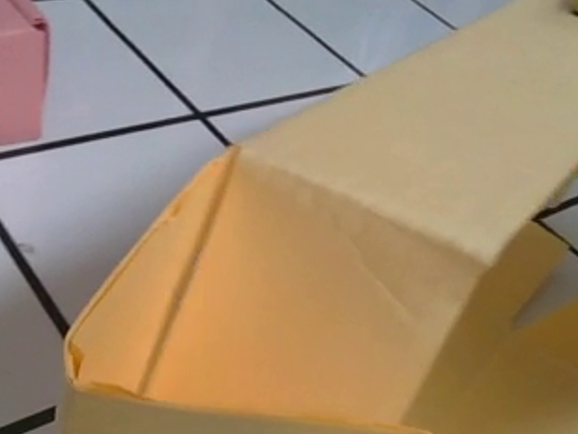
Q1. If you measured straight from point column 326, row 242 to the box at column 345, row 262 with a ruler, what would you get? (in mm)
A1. distance from point column 326, row 242 to the box at column 345, row 262 is roughly 4 mm

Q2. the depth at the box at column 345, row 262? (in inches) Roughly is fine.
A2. The box at column 345, row 262 has a depth from the camera of 4 in.

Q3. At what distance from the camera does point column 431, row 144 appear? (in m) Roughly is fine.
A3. Point column 431, row 144 sits 0.11 m from the camera.

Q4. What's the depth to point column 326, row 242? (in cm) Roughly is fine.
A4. The camera sees point column 326, row 242 at a depth of 10 cm.

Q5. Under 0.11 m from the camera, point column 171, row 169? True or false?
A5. False

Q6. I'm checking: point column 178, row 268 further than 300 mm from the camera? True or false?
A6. False

